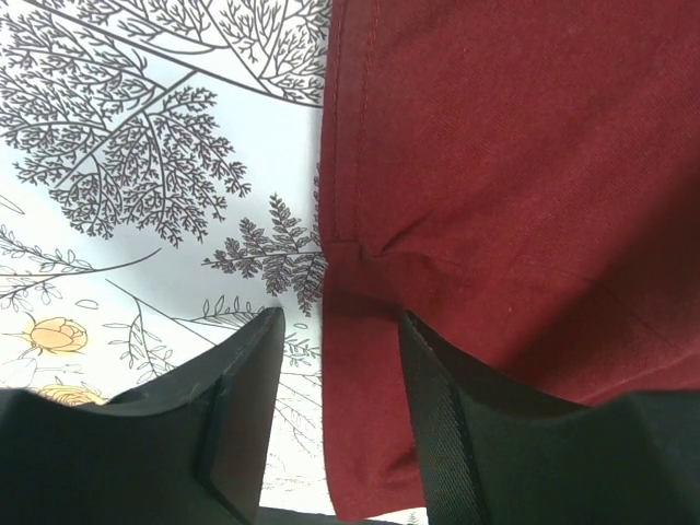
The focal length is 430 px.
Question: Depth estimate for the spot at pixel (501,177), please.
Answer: 12.4 centimeters

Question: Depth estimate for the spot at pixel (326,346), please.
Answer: 15.9 centimeters

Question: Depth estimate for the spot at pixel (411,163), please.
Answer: 11.9 centimeters

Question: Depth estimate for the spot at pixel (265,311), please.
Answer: 13.9 centimeters

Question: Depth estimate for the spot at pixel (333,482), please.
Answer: 21.9 centimeters

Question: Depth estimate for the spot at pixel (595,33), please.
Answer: 10.3 centimeters

